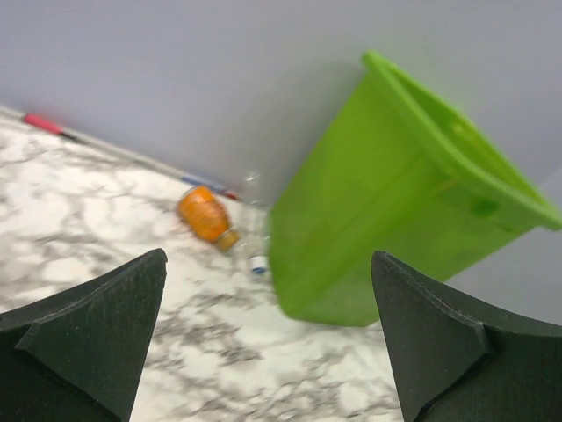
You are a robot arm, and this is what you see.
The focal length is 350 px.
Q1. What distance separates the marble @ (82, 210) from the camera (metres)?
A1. 0.509 m

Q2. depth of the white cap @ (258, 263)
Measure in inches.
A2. 23.8 in

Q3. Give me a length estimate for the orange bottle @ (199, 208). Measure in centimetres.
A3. 11.7 cm

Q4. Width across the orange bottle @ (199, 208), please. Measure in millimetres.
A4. 63 mm

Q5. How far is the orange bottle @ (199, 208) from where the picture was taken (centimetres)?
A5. 57.2 cm

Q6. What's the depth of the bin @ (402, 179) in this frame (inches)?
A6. 16.5 in

